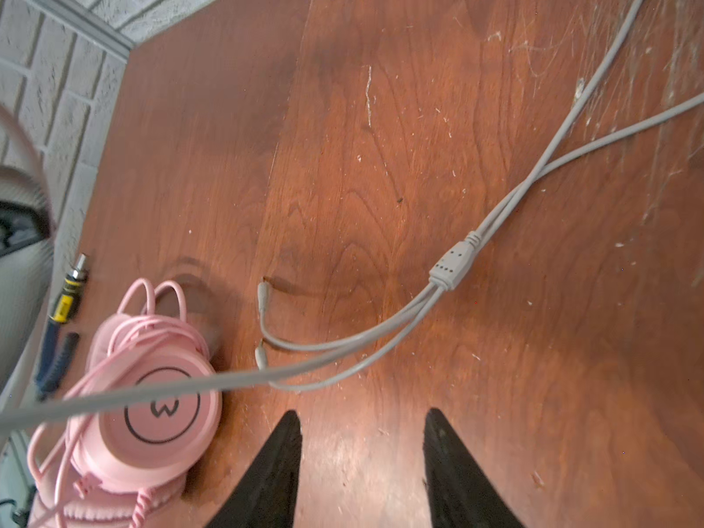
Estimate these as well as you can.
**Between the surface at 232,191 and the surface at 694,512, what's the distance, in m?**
0.38 metres.

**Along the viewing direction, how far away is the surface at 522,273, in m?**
0.16 metres.

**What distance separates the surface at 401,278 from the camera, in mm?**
201 millimetres.

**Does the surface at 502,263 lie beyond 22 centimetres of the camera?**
No.

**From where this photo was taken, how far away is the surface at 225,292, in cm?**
31 centimetres.

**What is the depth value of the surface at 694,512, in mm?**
116 millimetres.

